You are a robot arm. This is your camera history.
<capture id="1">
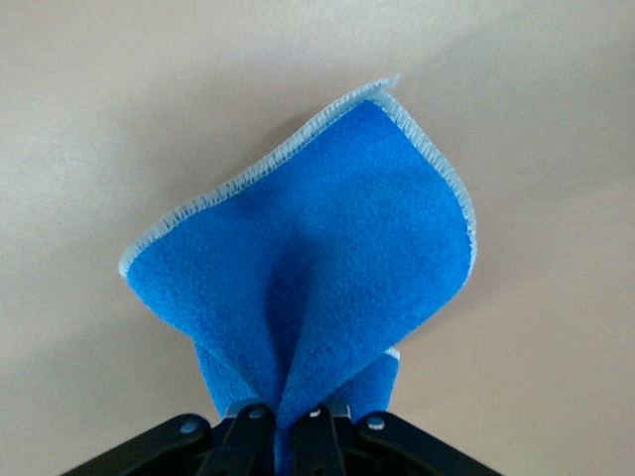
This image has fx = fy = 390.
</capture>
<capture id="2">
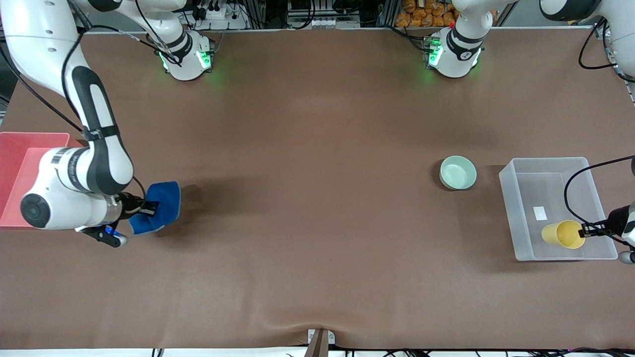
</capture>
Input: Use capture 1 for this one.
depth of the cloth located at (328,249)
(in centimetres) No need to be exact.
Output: Approx. 17 cm.
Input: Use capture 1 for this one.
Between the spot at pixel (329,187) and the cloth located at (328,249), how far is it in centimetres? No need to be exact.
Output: Approx. 4 cm.
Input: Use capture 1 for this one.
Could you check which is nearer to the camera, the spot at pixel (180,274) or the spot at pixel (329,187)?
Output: The spot at pixel (180,274).
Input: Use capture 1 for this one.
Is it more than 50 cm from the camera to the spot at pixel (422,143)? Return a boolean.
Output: False
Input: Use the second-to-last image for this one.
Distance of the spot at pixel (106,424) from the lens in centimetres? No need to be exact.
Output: Approx. 33 cm.
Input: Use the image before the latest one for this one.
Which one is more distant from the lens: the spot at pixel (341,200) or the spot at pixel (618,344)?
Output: The spot at pixel (618,344).
